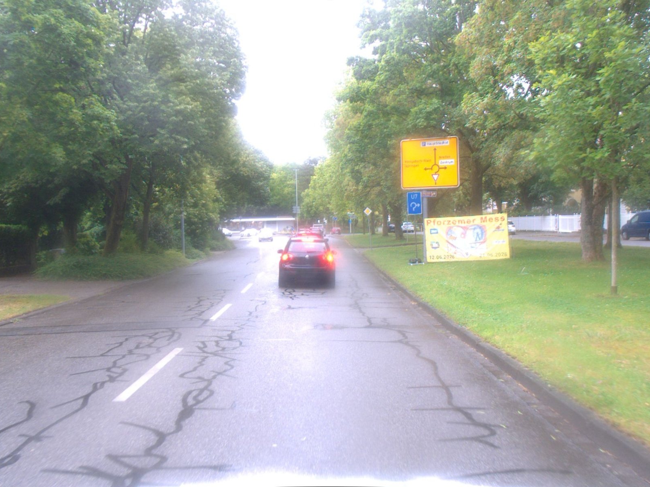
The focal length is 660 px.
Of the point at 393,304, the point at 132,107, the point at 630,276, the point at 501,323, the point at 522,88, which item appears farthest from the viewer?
the point at 132,107

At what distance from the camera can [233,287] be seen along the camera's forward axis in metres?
20.0

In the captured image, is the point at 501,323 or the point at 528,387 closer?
the point at 528,387

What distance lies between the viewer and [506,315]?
36.5 feet

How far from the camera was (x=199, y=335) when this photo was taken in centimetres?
1042

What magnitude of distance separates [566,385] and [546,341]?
2.19 meters

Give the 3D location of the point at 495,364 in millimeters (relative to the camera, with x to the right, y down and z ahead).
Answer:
(2124, 1436, 8155)

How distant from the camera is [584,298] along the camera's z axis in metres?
12.6

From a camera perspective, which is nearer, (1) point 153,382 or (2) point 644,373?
(2) point 644,373

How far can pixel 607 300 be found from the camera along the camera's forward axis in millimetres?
12004

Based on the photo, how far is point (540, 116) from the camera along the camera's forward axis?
561 inches

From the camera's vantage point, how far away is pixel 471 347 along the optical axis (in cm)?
970

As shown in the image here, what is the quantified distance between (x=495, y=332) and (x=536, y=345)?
1237 mm

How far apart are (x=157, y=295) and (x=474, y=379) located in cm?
1272

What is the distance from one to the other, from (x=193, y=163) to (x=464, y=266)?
14629mm

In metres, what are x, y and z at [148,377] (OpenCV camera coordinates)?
(-1.94, 1.40, 7.21)

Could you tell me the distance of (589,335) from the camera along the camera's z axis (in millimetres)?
8748

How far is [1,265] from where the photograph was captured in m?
24.9

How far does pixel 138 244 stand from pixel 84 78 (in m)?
21.8

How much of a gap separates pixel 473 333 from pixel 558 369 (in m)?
3.03

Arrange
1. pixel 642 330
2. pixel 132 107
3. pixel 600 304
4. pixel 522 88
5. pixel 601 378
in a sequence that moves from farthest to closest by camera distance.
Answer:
pixel 132 107 > pixel 522 88 > pixel 600 304 > pixel 642 330 > pixel 601 378

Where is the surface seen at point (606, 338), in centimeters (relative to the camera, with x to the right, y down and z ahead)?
(366, 118, 853)

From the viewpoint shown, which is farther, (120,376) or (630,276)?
(630,276)
